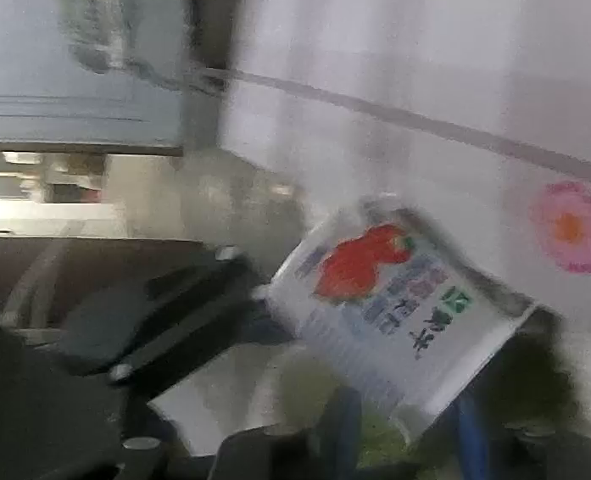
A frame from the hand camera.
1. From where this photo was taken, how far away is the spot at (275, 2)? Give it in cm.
Roughly 29cm
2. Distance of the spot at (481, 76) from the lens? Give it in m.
Roughly 0.16m
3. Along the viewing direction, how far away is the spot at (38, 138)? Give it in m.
Roughly 2.59m
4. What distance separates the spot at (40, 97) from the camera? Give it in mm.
Roughly 2556mm
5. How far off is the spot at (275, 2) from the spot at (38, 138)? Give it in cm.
Roughly 258cm
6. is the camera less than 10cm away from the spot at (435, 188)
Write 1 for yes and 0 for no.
0
